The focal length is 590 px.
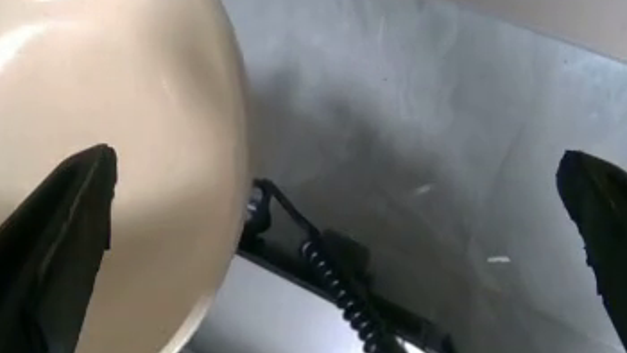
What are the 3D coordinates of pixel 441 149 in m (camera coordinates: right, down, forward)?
(0.135, -0.028, 0.623)

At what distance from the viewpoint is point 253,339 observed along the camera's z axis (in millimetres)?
445

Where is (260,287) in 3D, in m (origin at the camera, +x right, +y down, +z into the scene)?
(-0.040, 0.083, 0.438)

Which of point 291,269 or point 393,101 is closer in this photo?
point 291,269

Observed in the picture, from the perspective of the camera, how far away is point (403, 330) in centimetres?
41.8

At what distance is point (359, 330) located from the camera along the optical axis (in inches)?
15.76

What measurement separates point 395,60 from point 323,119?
0.330 ft

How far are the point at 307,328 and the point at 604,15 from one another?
335 mm

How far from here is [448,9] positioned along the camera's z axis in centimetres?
61.0

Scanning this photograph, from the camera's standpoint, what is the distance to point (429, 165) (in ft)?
2.059

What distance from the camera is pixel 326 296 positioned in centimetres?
42.1

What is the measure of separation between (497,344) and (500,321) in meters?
0.025

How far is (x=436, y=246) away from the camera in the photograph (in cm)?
63.2

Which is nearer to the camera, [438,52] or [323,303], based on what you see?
[323,303]

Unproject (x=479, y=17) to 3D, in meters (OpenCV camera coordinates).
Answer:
(0.169, -0.163, 0.603)

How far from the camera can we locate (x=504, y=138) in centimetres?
60.5

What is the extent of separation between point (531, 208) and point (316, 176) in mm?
229

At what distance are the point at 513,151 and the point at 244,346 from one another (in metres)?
0.338

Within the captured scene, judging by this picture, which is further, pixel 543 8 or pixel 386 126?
pixel 386 126

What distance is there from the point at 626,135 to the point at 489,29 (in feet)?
0.551

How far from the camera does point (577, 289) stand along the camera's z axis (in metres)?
0.594
